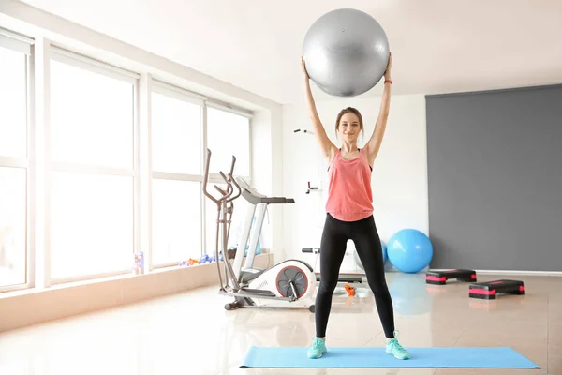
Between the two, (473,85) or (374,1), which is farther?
(473,85)

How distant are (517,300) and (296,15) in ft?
10.5

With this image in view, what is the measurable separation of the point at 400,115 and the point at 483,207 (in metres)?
1.68

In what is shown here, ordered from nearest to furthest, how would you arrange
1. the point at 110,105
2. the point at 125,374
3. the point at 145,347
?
1. the point at 125,374
2. the point at 145,347
3. the point at 110,105

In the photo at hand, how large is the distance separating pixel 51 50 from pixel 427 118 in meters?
4.92

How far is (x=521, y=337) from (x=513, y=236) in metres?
4.06

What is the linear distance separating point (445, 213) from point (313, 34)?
5.02 m

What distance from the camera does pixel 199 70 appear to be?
6.23m

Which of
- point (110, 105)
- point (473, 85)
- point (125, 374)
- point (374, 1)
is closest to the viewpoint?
point (125, 374)

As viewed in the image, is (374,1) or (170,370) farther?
(374,1)

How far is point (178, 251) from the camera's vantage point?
651cm

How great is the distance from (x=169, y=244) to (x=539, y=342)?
13.7 ft

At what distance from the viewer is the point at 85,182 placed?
5.17 m

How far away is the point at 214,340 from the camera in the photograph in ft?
11.4

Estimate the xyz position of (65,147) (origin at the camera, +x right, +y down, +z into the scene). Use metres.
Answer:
(-1.95, -0.36, 4.96)

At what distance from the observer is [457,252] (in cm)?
739

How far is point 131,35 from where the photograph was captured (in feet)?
16.2

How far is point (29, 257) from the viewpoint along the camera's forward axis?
178 inches

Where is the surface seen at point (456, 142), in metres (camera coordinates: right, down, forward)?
(2.38, -0.60, 7.46)

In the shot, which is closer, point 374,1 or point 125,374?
point 125,374

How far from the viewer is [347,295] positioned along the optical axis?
17.7 ft

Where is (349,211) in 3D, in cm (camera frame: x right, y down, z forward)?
(35, 12, 279)

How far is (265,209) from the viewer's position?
15.6 feet
